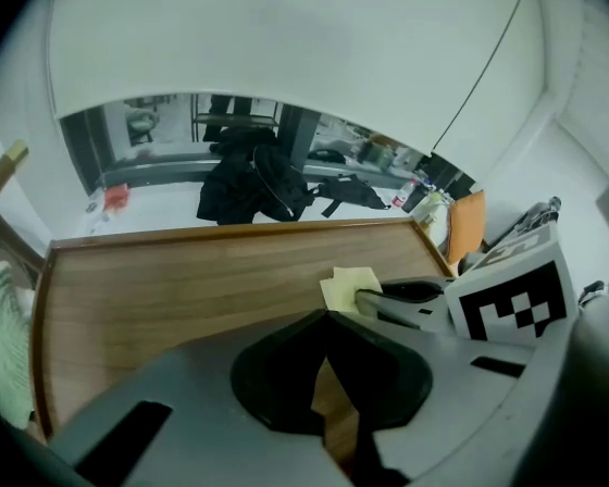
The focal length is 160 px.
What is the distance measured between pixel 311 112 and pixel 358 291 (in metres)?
0.610

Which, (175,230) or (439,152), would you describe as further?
(439,152)

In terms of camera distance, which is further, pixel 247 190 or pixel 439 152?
pixel 439 152

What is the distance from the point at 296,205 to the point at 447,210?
3.237 feet

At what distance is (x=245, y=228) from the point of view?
19.1 centimetres

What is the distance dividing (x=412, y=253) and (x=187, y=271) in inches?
13.55

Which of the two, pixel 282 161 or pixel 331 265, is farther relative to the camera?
pixel 282 161

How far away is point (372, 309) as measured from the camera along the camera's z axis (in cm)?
15.2

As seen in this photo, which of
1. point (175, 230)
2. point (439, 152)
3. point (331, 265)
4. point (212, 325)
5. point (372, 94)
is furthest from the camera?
point (439, 152)

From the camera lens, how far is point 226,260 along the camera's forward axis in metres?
0.178

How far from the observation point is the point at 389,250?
257 mm

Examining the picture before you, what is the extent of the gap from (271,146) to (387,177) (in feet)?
2.964

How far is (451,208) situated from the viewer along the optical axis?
80.4 cm

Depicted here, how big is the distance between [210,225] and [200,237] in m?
0.396

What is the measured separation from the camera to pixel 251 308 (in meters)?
0.161

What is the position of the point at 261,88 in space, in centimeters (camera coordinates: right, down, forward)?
(-13.5, -43.7, 35.1)

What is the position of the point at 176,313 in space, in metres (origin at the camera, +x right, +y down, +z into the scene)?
(-0.124, 0.069, 0.135)

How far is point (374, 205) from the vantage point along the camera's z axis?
2.730ft

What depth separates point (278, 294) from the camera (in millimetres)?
176

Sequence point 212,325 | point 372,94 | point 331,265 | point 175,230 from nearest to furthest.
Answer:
point 212,325
point 175,230
point 331,265
point 372,94

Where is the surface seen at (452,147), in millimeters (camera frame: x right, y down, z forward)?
(1028, -668, 765)

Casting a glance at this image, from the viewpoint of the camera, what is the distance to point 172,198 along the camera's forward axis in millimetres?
523

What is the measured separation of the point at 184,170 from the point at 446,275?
903 millimetres
